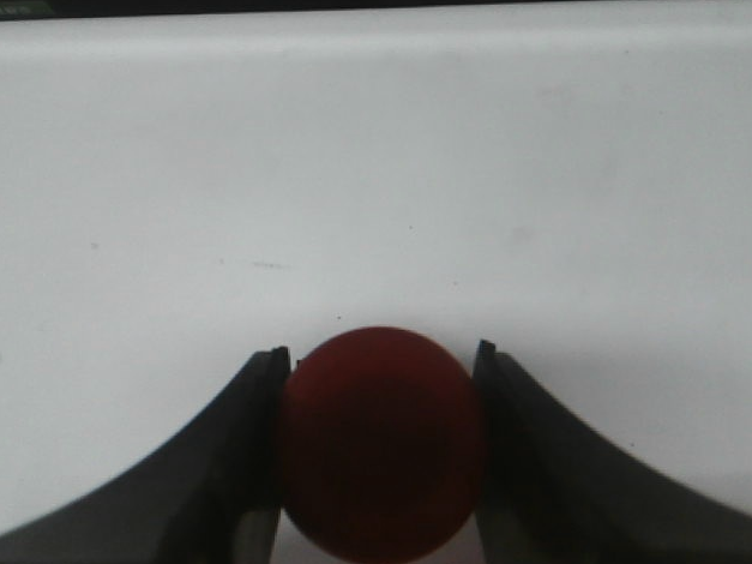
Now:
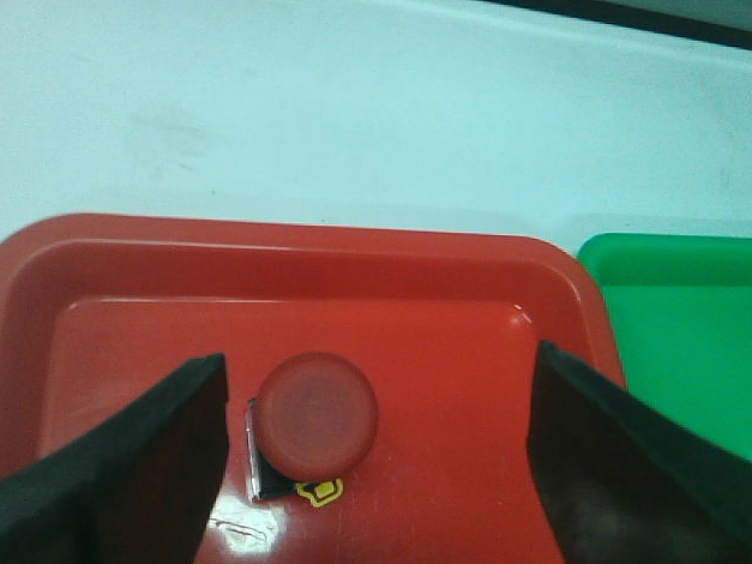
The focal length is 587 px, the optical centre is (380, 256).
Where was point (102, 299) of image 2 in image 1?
out of view
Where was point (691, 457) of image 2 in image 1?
on the gripper
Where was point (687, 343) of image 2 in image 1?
out of view
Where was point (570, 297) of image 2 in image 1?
out of view
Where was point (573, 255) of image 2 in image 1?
out of view
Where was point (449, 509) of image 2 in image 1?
out of view
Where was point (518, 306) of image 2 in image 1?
out of view
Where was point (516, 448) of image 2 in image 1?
out of view
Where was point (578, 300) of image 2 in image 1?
out of view
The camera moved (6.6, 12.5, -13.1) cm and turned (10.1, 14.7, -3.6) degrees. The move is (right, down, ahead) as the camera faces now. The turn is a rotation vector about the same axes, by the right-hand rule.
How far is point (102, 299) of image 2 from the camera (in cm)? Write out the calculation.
Match in image 1: out of view, so can't triangulate
Depth by eye ≈ 24.6 cm
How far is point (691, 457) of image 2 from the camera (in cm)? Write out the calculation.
Match in image 1: it moves with the camera, so can't triangulate
Depth by eye ≈ 7.3 cm
